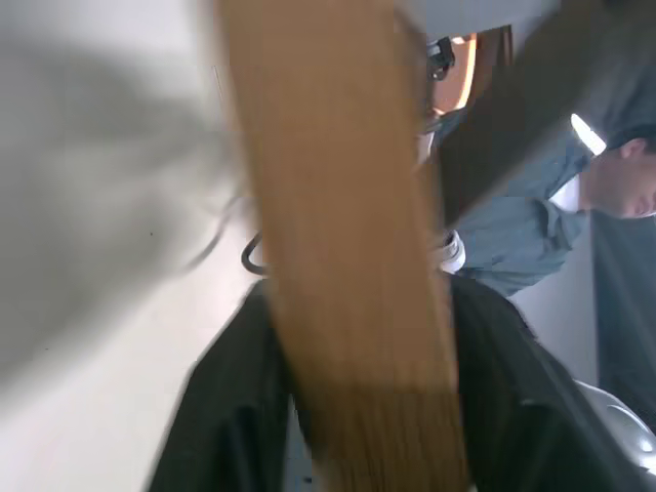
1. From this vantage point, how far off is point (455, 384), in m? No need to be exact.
0.07 m
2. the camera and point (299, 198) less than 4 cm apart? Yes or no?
no
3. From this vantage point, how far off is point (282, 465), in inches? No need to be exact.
3 in
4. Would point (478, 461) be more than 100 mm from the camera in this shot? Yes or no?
no
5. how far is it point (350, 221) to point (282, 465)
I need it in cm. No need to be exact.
4 cm
